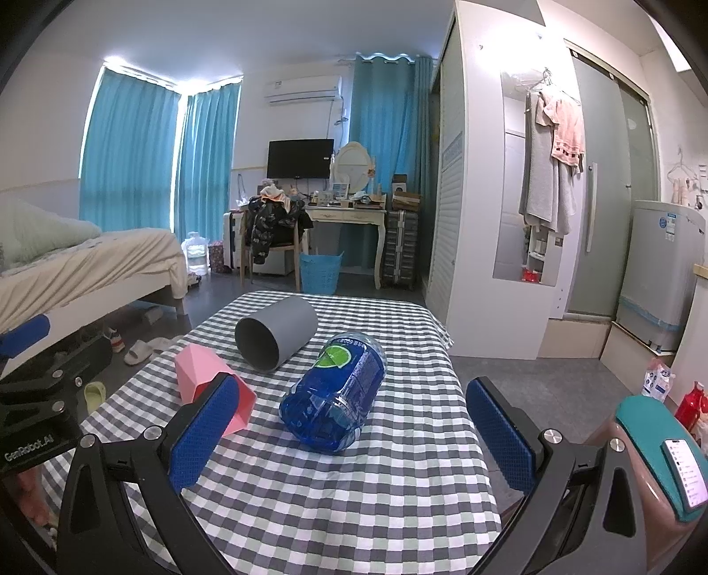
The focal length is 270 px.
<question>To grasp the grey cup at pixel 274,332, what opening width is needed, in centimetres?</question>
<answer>around 6.7 cm</answer>
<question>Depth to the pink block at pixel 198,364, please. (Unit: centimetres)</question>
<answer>around 21.3 cm</answer>
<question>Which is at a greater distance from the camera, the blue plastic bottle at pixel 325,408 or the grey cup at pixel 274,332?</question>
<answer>the grey cup</answer>
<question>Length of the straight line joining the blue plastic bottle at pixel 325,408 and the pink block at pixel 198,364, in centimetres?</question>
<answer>around 12.6 cm</answer>
